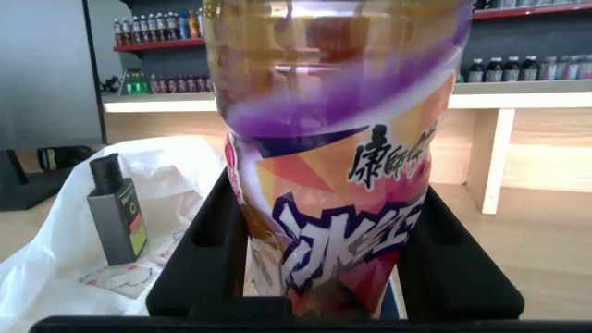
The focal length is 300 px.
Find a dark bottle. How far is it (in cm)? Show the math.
Pixel: (114, 203)
Edge pixels: (100, 158), (131, 262)
Size in pixels = sqrt((131 - 100)^2 + (262 - 158)^2) = 109 px
Actual size ≈ 15.1 cm
Depth = focal length * actual size / size in pixels = 300 * 15.1 / 109 = 41.6 cm
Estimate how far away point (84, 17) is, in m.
0.59
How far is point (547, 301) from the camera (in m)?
0.32
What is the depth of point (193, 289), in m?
0.07
